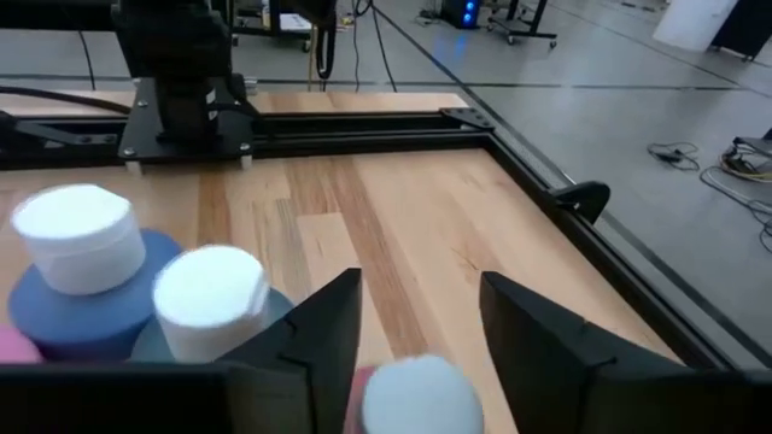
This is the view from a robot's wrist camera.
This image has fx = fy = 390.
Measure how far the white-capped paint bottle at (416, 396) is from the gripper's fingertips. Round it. About 3 cm.
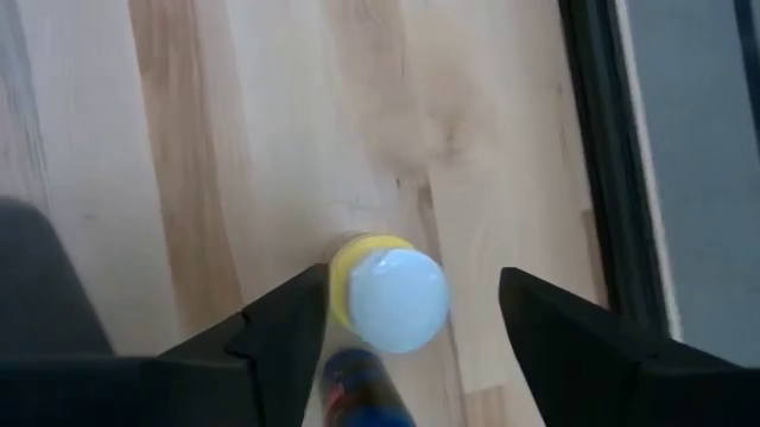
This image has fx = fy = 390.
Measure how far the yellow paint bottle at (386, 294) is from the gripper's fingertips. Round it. About 2 cm.
